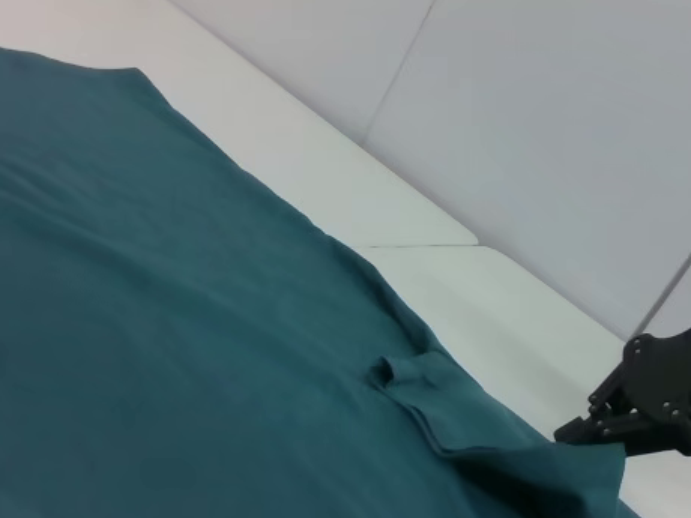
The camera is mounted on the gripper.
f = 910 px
From the viewpoint of this photo, the surface at (35,231) is 51.1 cm away.
From the viewpoint of this photo, the surface at (404,371) is 54.9 cm away.
From the viewpoint of this photo, the surface at (317,89) is 107.8 cm away.
From the viewpoint of this photo, the surface at (493,286) is 83.0 cm away.
From the viewpoint of this photo, the surface at (421,152) is 100.2 cm away.
From the viewpoint of this photo, the surface at (335,311) is 60.5 cm away.
Seen from the camera, the surface at (36,493) lies at a depth of 33.8 cm.
A string stretched from the surface at (335,311) to the surface at (404,371) would measure 7.8 cm.
